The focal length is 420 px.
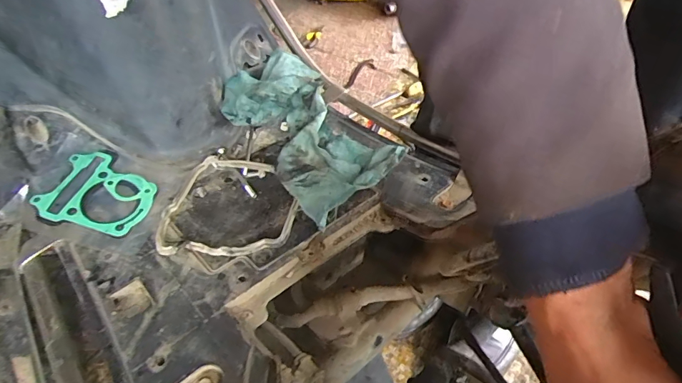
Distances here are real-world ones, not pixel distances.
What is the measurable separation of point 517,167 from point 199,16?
0.45 metres

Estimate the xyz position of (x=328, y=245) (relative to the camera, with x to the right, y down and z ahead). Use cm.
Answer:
(-1.3, 5.4, 42.5)

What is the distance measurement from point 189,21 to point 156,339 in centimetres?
35.1

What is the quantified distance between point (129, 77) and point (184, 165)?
0.12 metres

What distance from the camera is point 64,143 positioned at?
1.621 ft

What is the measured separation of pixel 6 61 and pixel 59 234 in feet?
0.70

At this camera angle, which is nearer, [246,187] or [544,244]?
[544,244]

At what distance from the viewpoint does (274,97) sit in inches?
21.41

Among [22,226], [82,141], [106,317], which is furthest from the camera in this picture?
[82,141]

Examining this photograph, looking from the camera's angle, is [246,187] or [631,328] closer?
[631,328]

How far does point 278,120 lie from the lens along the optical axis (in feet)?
1.86

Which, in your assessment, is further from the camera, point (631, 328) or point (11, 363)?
point (11, 363)

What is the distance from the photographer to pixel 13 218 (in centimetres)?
43.6

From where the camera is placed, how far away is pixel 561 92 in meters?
0.19

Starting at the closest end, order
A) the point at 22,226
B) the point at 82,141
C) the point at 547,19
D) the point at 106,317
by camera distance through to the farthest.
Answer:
the point at 547,19
the point at 106,317
the point at 22,226
the point at 82,141

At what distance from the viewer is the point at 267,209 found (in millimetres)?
465

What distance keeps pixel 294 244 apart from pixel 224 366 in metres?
0.14

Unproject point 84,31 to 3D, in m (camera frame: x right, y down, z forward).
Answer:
(-0.261, -0.163, 0.431)

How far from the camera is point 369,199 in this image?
46.7 cm

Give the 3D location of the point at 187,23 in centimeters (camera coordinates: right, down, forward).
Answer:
(-17.8, -19.5, 49.0)

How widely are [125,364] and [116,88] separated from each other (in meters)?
0.30

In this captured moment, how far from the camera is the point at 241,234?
43.9 centimetres

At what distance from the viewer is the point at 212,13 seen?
57.6cm
